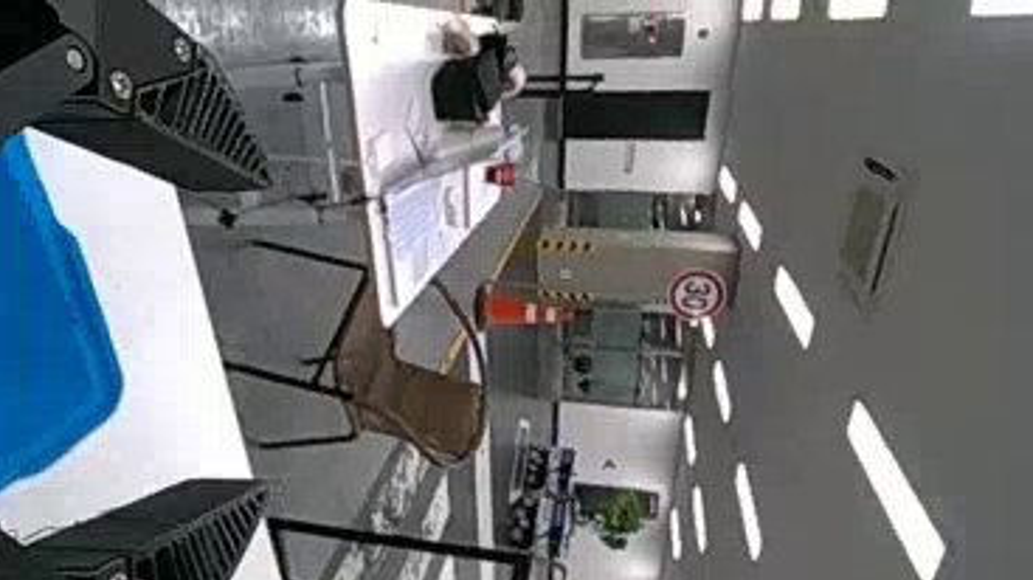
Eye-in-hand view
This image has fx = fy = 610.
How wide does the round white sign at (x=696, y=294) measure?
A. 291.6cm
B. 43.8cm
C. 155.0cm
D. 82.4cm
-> B
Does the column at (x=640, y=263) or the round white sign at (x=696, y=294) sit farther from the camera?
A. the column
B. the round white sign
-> A
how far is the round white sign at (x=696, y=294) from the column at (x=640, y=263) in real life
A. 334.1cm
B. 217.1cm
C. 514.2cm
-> A
